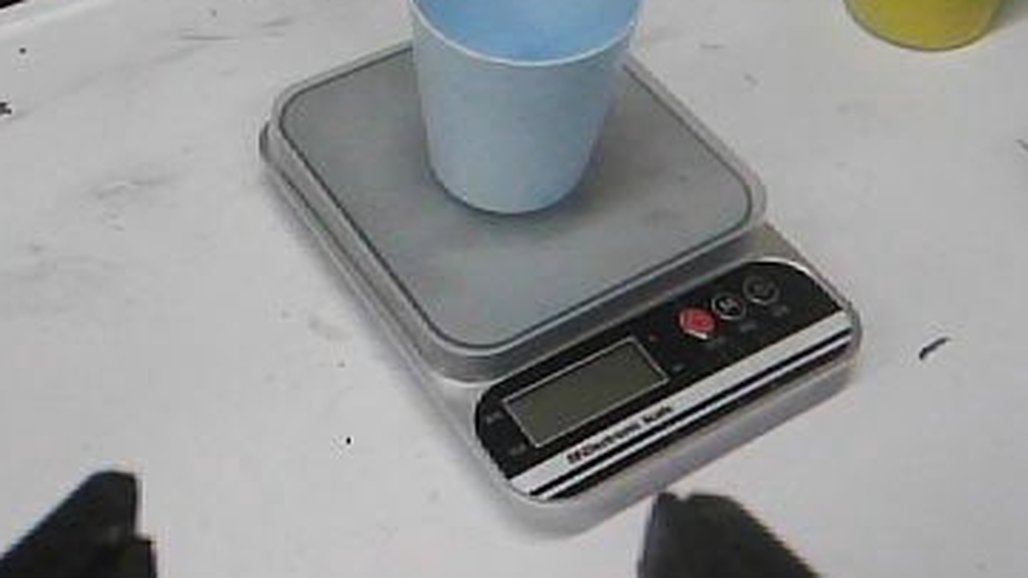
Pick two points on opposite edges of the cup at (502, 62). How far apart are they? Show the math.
Actual size ~ 6.6 cm
Edges: (414, 62), (619, 62)
Apparent size = 619 - 414 = 205 px
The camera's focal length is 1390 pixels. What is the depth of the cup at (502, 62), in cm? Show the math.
Distance from the camera = focal length * actual size / apparent size = 1390 * 6.6 / 205 = 44.8 cm
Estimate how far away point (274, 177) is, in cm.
53.1
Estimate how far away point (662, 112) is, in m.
0.529
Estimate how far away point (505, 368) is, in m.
0.464
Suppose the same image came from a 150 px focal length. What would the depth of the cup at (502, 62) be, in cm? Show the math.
Distance from the camera = focal length * actual size / apparent size = 150 * 6.6 / 205 = 4.8 cm
